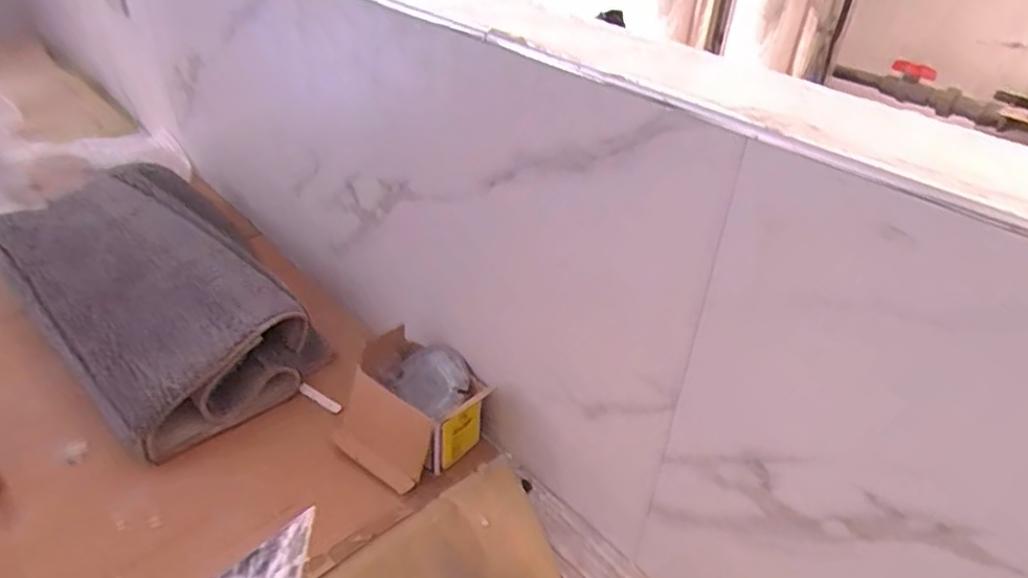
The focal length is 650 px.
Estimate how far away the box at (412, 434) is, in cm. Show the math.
Endpoints: (360, 356), (479, 440)
True size ≈ 17.8 cm
Size in the image = √((479 − 360)² + (440 − 356)²) = 146 px
Depth = focal length × true size / size in the image = 650 × 17.8 / 146 = 79.2 cm
